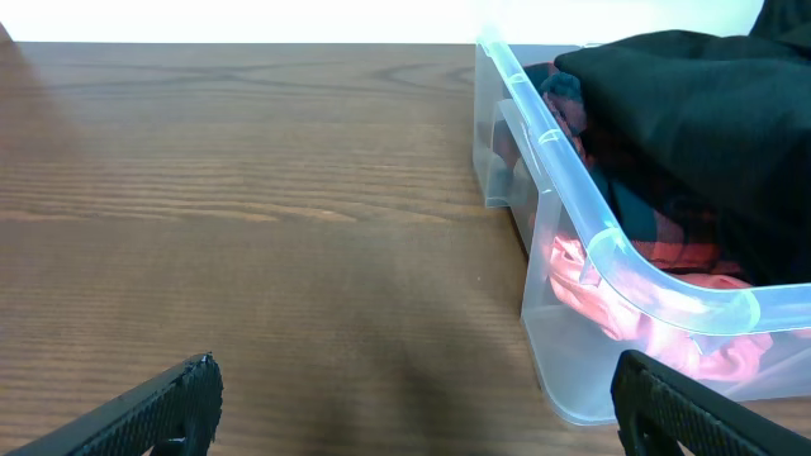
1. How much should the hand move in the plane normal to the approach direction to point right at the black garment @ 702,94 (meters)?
Right by 0.121 m, then up by 0.048 m.
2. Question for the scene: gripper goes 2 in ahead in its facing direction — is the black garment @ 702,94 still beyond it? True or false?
True.
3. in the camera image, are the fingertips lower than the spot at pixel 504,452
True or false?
False.
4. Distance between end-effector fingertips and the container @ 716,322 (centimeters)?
Around 8.7 cm.
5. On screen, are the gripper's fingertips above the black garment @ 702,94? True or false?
False.
